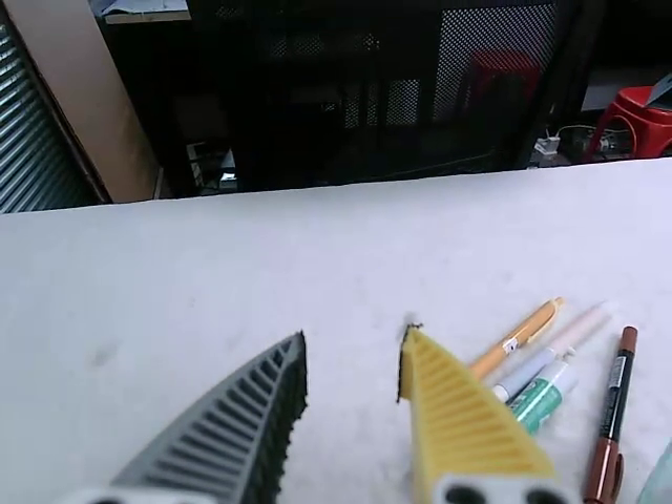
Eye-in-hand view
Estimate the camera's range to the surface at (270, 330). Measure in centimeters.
34.4cm
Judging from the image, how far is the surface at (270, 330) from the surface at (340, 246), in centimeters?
11.2cm
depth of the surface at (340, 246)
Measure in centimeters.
42.1cm
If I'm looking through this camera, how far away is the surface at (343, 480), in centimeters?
25.5cm
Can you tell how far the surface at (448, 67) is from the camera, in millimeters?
576mm
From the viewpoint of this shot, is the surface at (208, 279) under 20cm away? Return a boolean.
False
